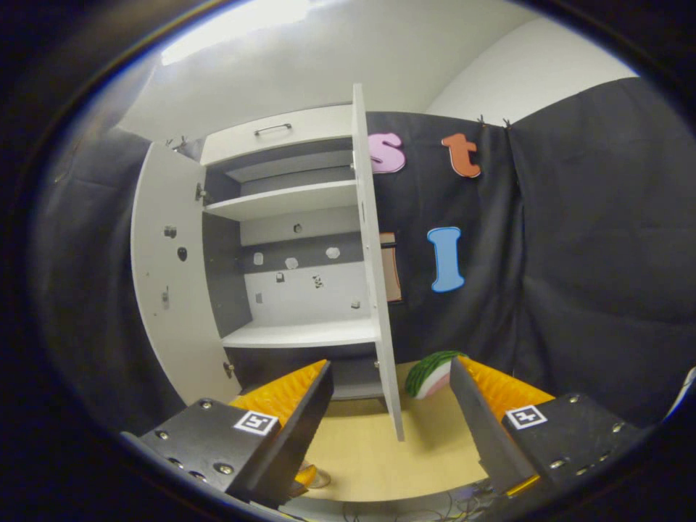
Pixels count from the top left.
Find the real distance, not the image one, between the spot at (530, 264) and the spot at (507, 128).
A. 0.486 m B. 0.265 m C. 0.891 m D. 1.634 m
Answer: C
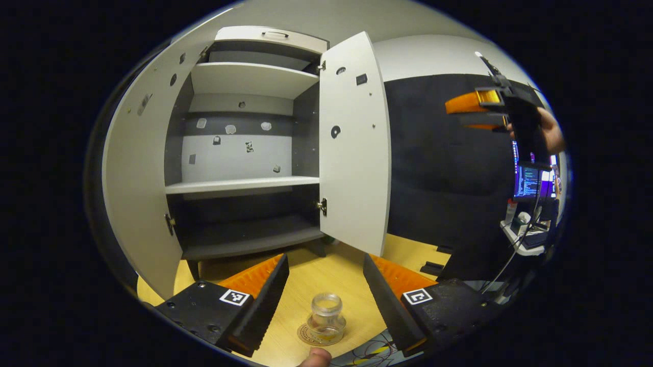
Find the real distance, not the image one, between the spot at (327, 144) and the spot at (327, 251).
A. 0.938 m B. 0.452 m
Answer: B
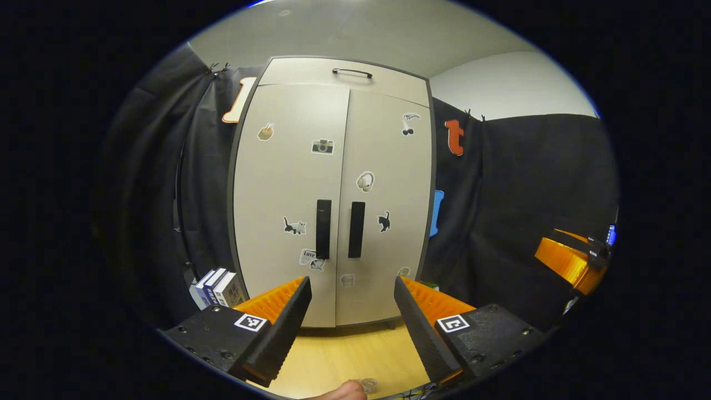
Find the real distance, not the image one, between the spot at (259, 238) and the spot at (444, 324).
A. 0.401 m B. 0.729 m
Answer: A
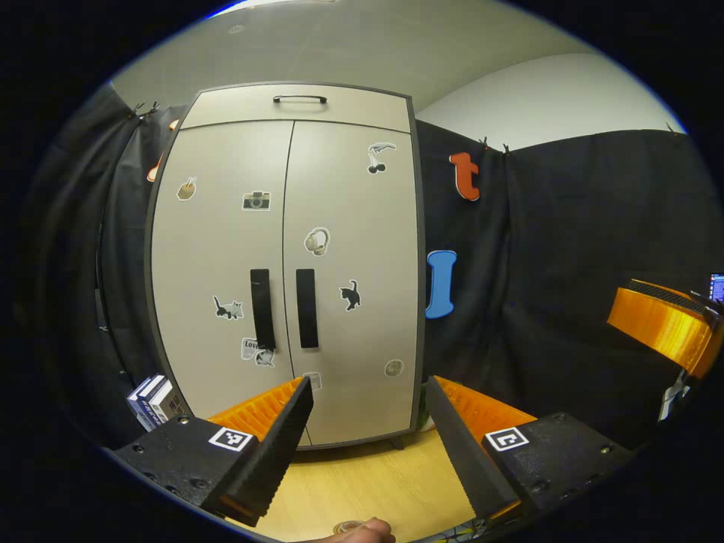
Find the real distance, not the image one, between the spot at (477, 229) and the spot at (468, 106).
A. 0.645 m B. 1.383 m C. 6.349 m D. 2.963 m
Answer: B
